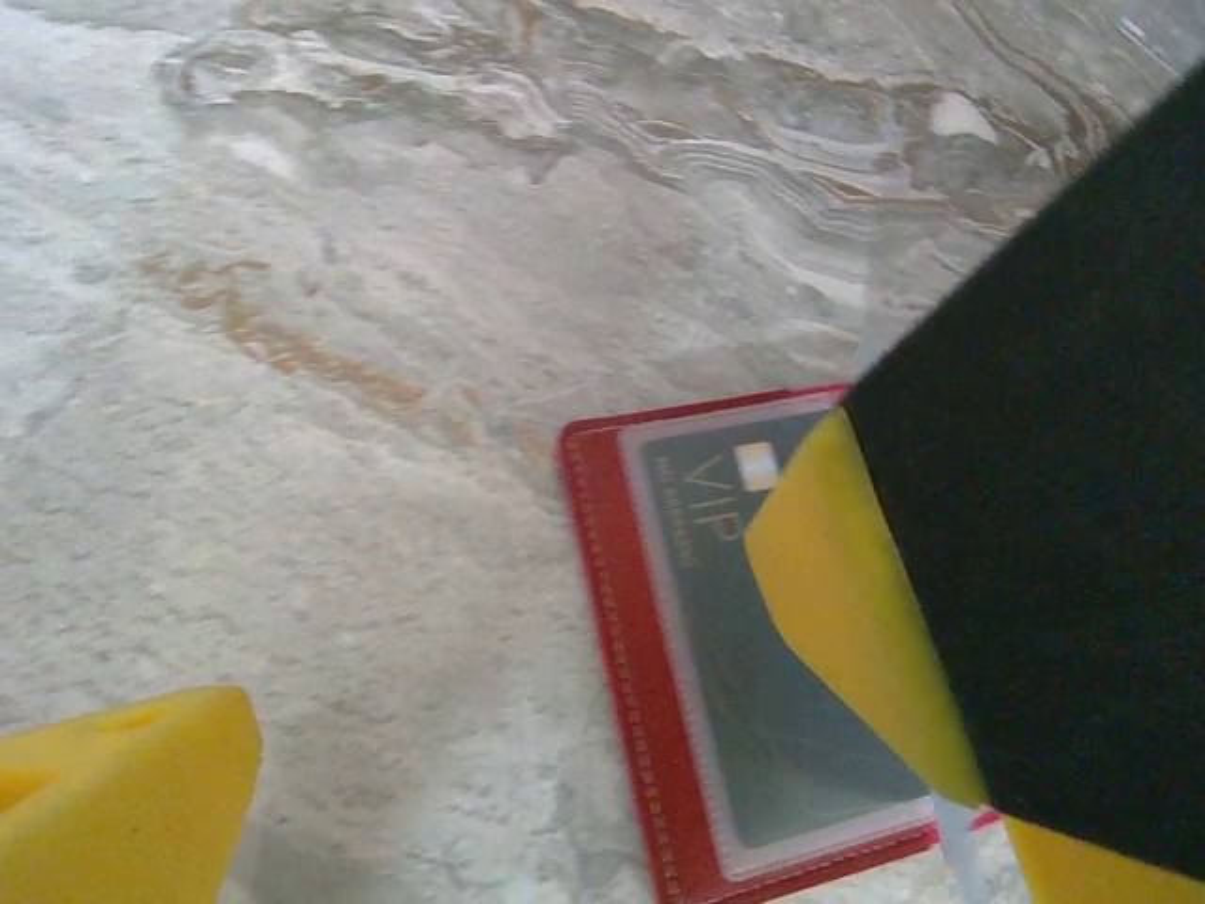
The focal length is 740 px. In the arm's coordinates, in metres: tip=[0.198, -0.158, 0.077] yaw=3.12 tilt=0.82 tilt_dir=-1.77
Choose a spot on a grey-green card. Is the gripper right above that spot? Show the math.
Grey-green card: pixel (725, 603)
Going straight down, the gripper lands at: (563, 728)
Gap right in the image ~ 0.033 m
Gap up in the image ~ 0.026 m
Image right, in the arm's axes = (cos(yaw), sin(yaw)) = (cos(3.12), sin(3.12)) = (-1.000, 0.022)
Image up, in the arm's axes = (-sin(yaw), cos(yaw)) = (-0.022, -1.000)
Move = gap right * image right + gap up * image up = 0.033 * (-1.000, 0.022) + 0.026 * (-0.022, -1.000) = (-0.034, -0.025) m
Goal = tip + move = (0.198, -0.158) + (-0.034, -0.025) = (0.164, -0.183) m
Distance to move = sqrt((-0.034)**2 + (-0.025)**2) = 0.042 m
Lined up (within 0.02 m)? 0.042 >= 0.02, so no
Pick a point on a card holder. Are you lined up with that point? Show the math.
Card holder: pixel (641, 624)
Going straight down, the gripper lands at: (563, 728)
Gap right in the image ~ 0.016 m
Gap up in the image ~ 0.021 m
Image right, in the arm's axes = (cos(yaw), sin(yaw)) = (cos(3.12), sin(3.12)) = (-1.000, 0.022)
Image up, in the arm's axes = (-sin(yaw), cos(yaw)) = (-0.022, -1.000)
Move = gap right * image right + gap up * image up = 0.016 * (-1.000, 0.022) + 0.021 * (-0.022, -1.000) = (-0.016, -0.021) m
Goal = tip + move = (0.198, -0.158) + (-0.016, -0.021) = (0.182, -0.179) m
Distance to move = sqrt((-0.016)**2 + (-0.021)**2) = 0.026 m
Lined up (within 0.02 m)? 0.026 >= 0.02, so no
